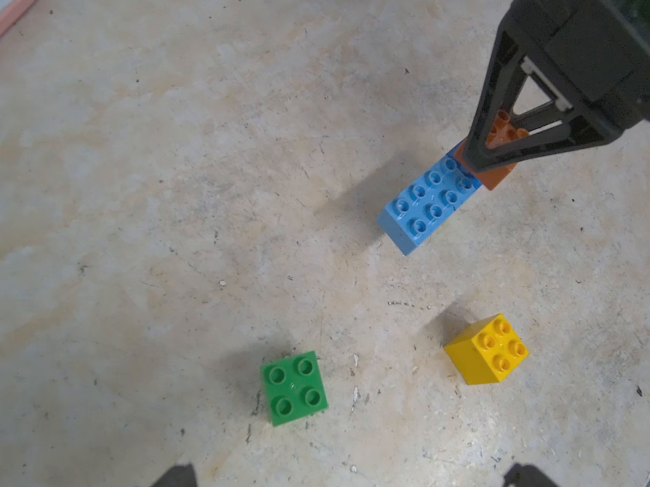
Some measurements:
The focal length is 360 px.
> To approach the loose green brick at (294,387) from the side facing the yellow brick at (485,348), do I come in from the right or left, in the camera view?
right
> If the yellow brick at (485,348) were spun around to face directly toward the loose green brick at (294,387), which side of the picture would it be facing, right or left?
left
